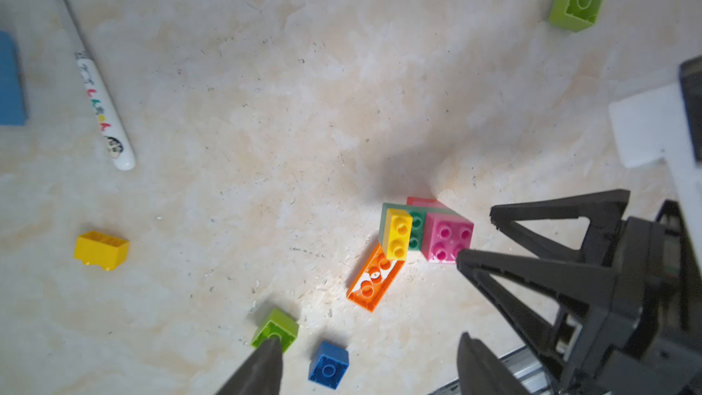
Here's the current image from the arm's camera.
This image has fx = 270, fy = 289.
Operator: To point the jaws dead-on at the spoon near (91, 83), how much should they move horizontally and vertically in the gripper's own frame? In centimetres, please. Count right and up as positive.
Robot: (-21.3, 6.4)
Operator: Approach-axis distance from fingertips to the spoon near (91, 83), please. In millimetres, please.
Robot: 165
